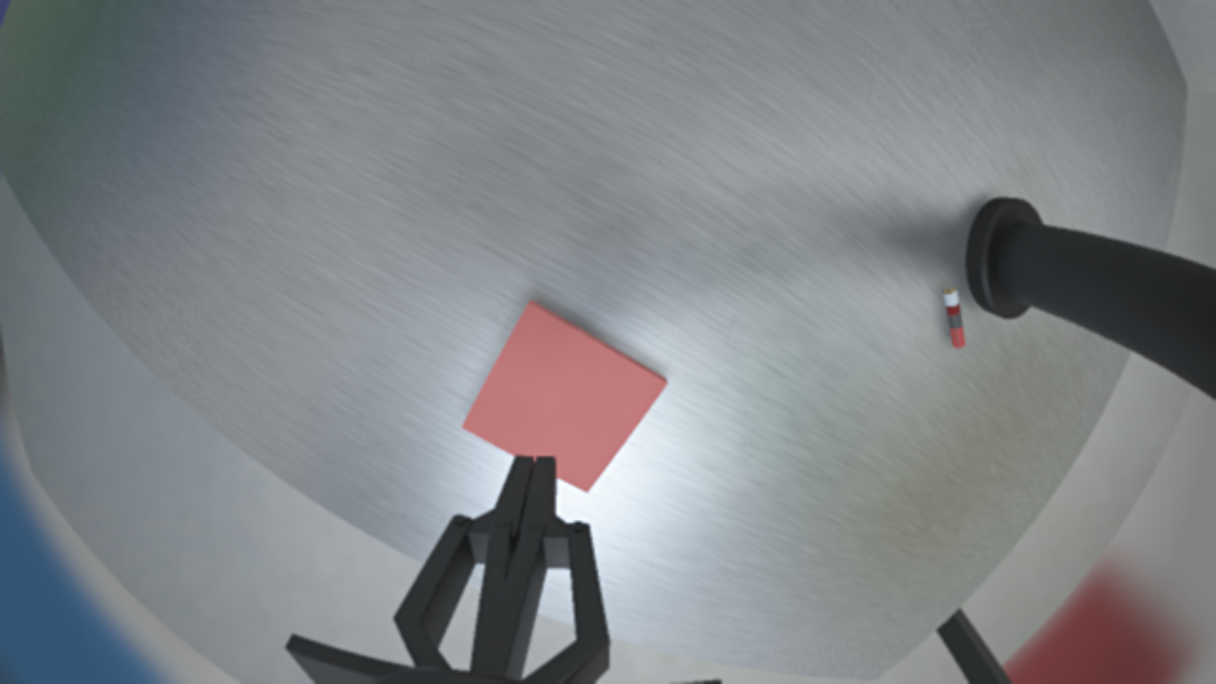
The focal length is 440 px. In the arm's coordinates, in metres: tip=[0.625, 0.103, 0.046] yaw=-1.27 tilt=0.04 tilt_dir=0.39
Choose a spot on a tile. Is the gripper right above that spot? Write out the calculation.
Tile: pixel (563, 398)
Where the gripper would land: (553, 399)
Gap right in the picture ≈ 0.005 m
Gap up in the picture ≈ 0.000 m
Picture right, in the arm's axes = (cos(yaw), sin(yaw)) = (cos(-1.27), sin(-1.27)) = (0.296, -0.955)
Picture up, in the arm's axes = (-sin(yaw), cos(yaw)) = (0.955, 0.296)
Move = gap right × picture right + gap up × picture up = 0.005 × (0.296, -0.955) + 0.000 × (0.955, 0.296) = (0.001, -0.005) m
Target = tip + move = (0.625, 0.103) + (0.001, -0.005) = (0.626, 0.098) m
Length of the move = √(0.001² + (-0.005)²) = 0.005 m
Lined up (within 0.02 m)? 0.005 < 0.02, so yes
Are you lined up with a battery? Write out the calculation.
Battery: pixel (954, 318)
Where the gripper would land: (553, 399)
Gap right in the picture ≈ 0.271 m
Gap up in the picture ≈ 0.055 m
Picture right, in the arm's axes = (cos(yaw), sin(yaw)) = (cos(-1.27), sin(-1.27)) = (0.296, -0.955)
Picture up, in the arm's axes = (-sin(yaw), cos(yaw)) = (0.955, 0.296)
Move = gap right × picture right + gap up × picture up = 0.271 × (0.296, -0.955) + 0.055 × (0.955, 0.296) = (0.133, -0.243) m
Target = tip + move = (0.625, 0.103) + (0.133, -0.243) = (0.758, -0.140) m
Length of the move = √(0.133² + (-0.243)²) = 0.277 m
Lined up (within 0.02 m)? 0.277 ≥ 0.02, so no
